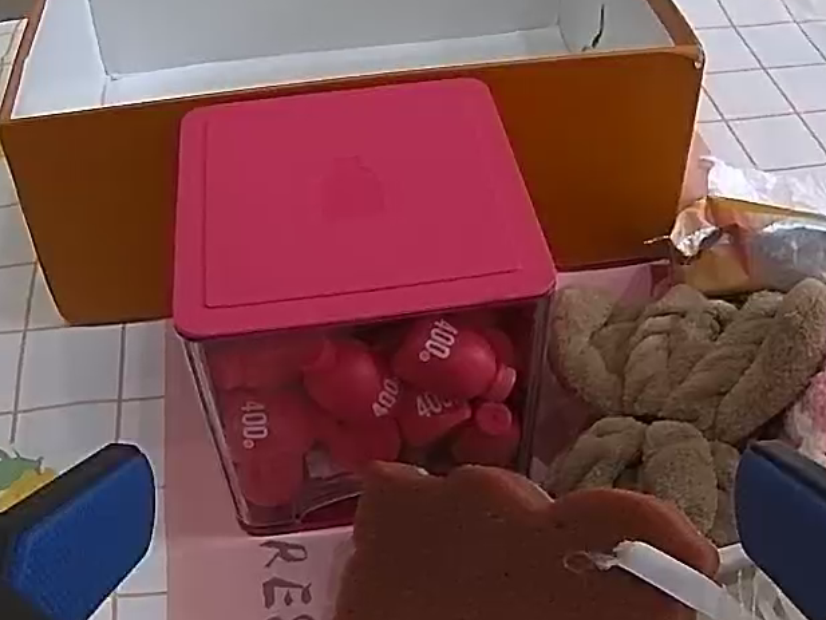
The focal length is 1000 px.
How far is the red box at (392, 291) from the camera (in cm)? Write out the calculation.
True span ≈ 11.4 cm
Opposite edges: (176, 331), (552, 262)
Span in the image = sqrt((552 - 176)^2 + (331 - 262)^2) = 382 px
Depth = focal length * true span / span in the image = 1000 * 11.4 / 382 = 29.8 cm
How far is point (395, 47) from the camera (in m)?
0.596
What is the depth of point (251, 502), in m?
0.346
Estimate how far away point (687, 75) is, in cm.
39.8
